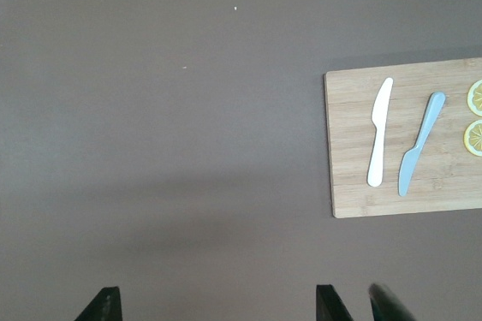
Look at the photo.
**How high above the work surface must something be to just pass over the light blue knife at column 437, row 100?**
1.5 centimeters

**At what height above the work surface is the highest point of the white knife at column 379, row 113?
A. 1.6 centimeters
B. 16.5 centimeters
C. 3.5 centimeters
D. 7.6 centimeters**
A. 1.6 centimeters

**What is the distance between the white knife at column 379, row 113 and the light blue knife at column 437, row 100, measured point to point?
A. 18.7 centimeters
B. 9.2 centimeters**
B. 9.2 centimeters

